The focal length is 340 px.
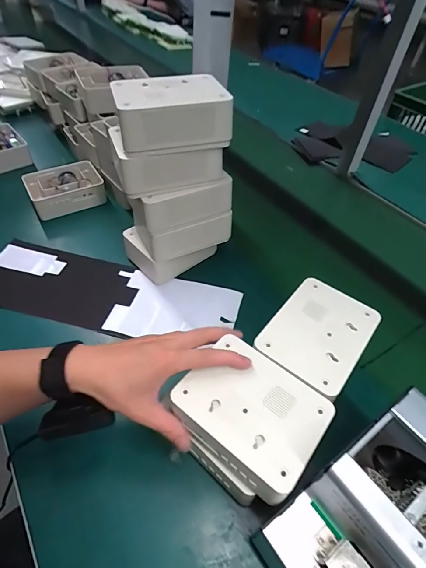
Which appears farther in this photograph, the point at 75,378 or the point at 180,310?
the point at 180,310

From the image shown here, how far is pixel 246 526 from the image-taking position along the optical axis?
35.5 centimetres

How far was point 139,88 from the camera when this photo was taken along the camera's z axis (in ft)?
1.399

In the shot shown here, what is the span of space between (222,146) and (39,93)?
73.3cm

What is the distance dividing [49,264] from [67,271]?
0.110ft

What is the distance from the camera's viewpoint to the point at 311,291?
0.427 m

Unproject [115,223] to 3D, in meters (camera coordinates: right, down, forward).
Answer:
(-0.194, -0.121, 0.668)

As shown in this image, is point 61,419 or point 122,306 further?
point 122,306

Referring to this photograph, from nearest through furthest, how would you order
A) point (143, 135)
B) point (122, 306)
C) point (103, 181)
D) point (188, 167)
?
point (143, 135)
point (188, 167)
point (122, 306)
point (103, 181)

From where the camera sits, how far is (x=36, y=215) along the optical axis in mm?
674

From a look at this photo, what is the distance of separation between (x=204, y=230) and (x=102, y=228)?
0.263 meters

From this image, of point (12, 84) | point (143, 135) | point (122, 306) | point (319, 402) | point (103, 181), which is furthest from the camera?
point (12, 84)

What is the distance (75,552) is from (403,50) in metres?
0.942

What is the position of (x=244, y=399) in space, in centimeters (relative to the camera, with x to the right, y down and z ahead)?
(3.1, 11.5, 33.5)

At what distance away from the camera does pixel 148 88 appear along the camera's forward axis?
42.7 centimetres

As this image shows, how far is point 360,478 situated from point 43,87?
1.046 m

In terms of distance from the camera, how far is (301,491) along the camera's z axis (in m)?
0.308

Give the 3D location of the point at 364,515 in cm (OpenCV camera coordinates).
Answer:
(11.3, 17.3, 25.0)

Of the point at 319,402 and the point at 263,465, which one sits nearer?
the point at 263,465

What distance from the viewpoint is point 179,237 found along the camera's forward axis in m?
0.514

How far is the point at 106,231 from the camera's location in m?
0.677

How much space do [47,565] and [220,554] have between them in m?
0.172

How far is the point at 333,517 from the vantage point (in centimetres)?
29.1
